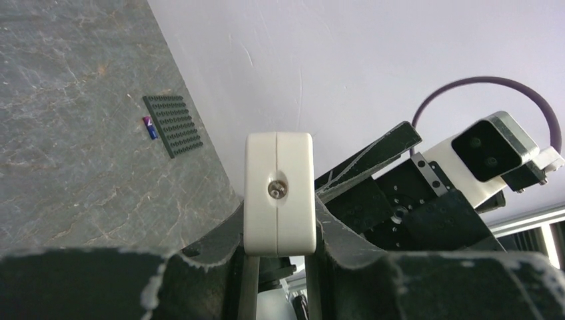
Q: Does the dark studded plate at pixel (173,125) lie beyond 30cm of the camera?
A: Yes
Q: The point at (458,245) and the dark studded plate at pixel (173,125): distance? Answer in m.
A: Approx. 0.535m
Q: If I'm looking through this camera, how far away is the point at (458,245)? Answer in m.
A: Approx. 0.217m
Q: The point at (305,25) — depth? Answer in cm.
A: Approx. 70.6cm
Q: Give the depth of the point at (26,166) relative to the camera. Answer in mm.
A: Approx. 305mm
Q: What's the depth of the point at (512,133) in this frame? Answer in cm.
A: Approx. 20.6cm
